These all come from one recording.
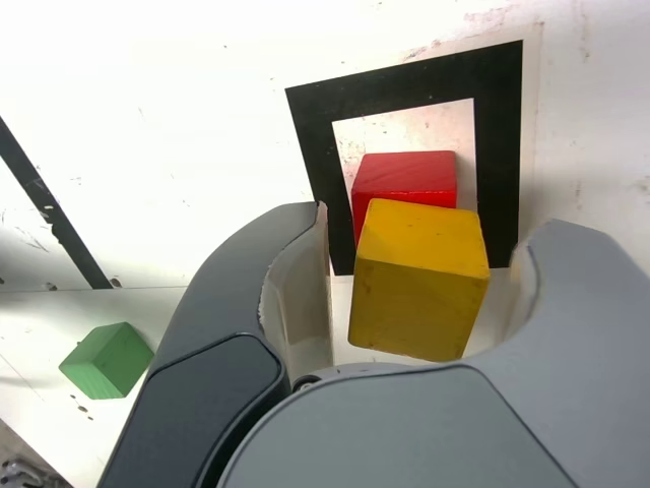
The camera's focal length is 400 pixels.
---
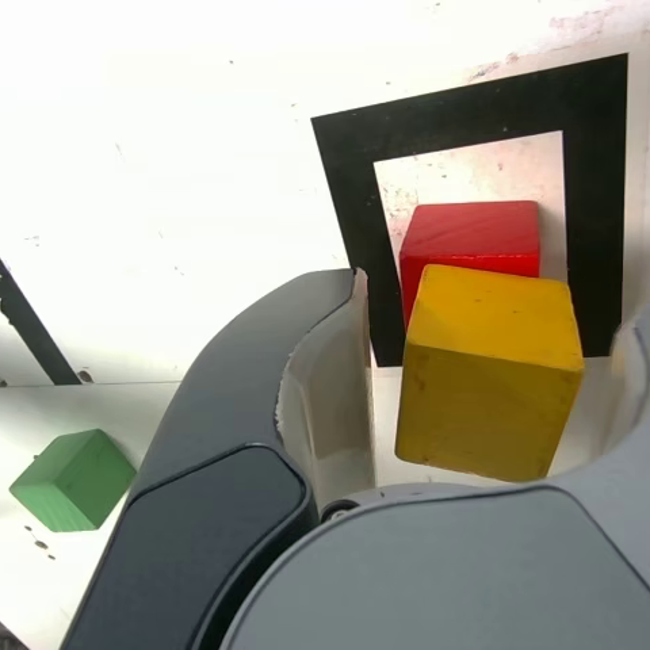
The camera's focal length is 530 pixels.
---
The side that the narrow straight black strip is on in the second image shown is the left.
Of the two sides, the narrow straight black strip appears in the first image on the left.
